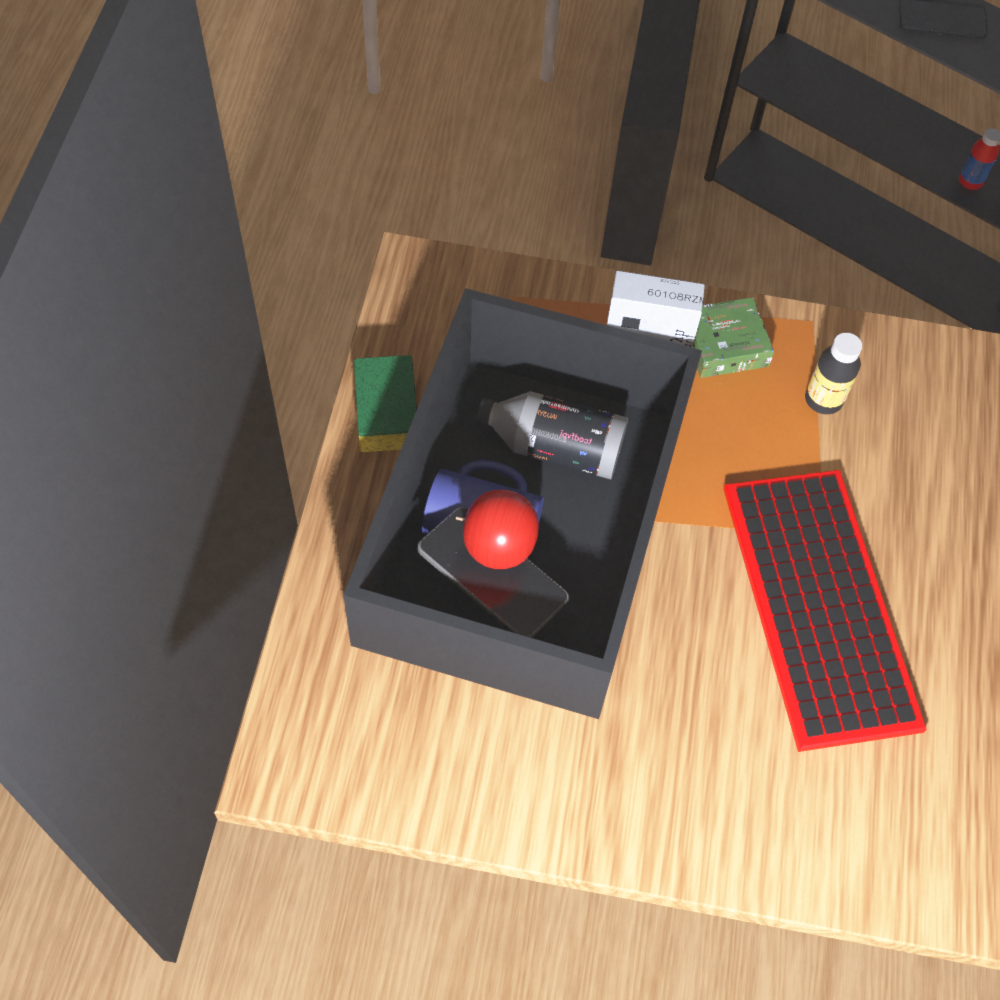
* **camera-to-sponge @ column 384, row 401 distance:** 1.47 metres.
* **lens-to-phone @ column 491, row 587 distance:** 1.32 metres.
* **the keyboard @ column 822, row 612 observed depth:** 1.39 metres.
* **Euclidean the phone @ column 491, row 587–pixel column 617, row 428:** 0.23 metres.
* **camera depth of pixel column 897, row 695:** 1.35 metres.
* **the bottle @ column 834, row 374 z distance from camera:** 1.47 metres.
